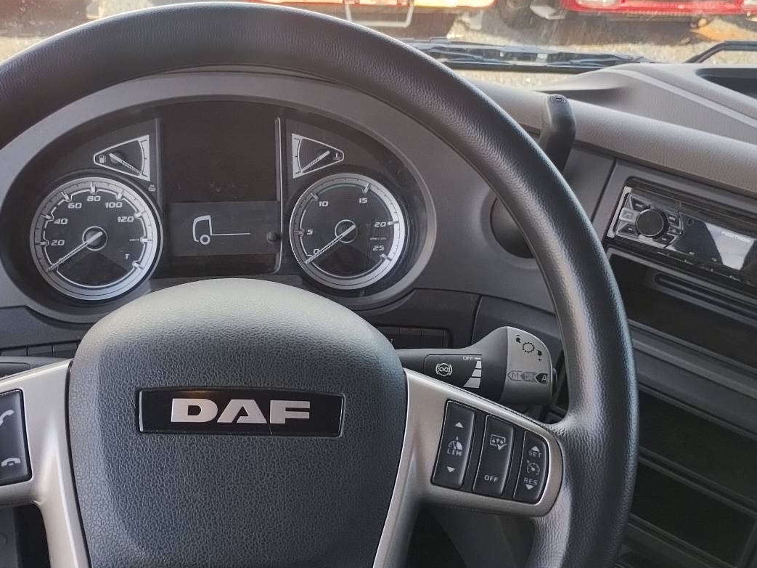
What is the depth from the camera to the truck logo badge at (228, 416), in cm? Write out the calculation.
Edges: (138, 410), (343, 414)
Real size across the line of sight ≈ 11.0 cm
Size in pixels = √((343 - 138)² + (414 - 410)²) = 205 px
Focal length ≈ 850 px
Depth = focal length · real size / size in pixels = 850 · 11.0 / 205 = 45.6 cm
